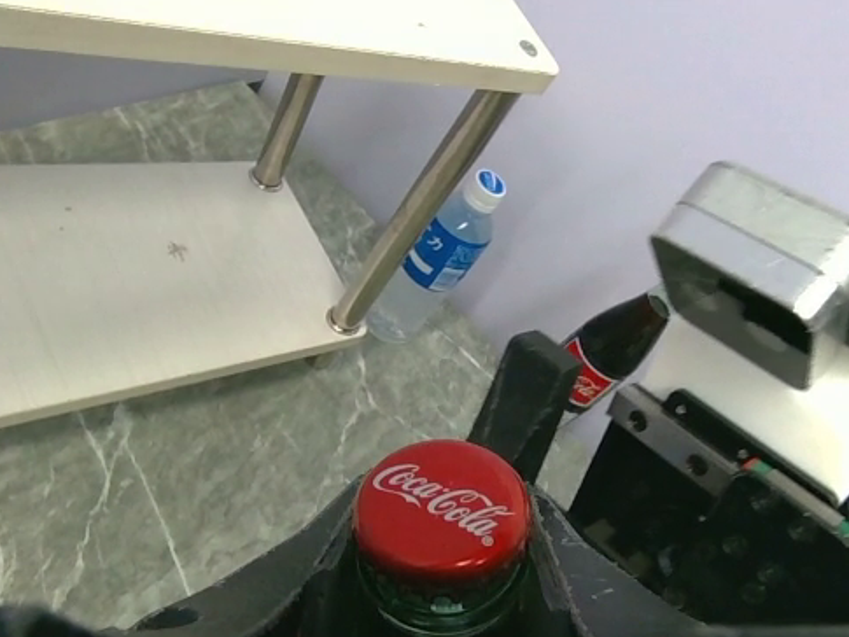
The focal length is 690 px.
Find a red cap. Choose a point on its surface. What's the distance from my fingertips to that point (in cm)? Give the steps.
Where the fingertips would meet: at (455, 497), depth ≈ 14.9 cm
Red cap: at (443, 511), depth ≈ 10.6 cm
Ahead = object depth - fingertip depth = 10.6 - 14.9 = -4.3 cm
Right of the fingertips ≈ 0.0 cm
Down from the fingertips ≈ -0.3 cm
Distance = √(ahead² + right² + down²) = √((-4.3)² + 0.0² + (-0.3)²) = 4.3 cm
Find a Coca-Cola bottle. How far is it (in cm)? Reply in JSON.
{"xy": [611, 345], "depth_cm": 58.3}
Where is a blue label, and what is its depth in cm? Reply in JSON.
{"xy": [440, 258], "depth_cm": 60.0}
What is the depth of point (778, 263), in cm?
13.5
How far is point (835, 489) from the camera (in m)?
0.165
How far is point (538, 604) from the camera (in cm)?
8.2
